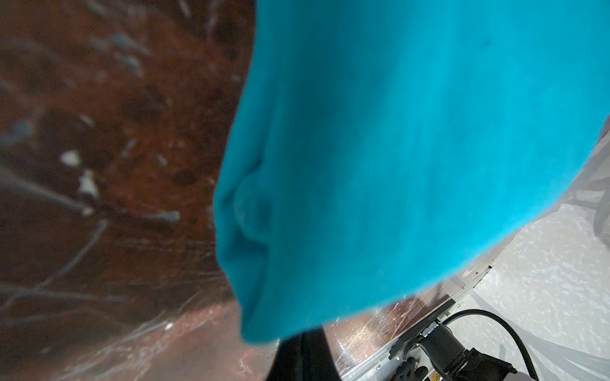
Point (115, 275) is 0 millimetres above the tabletop.
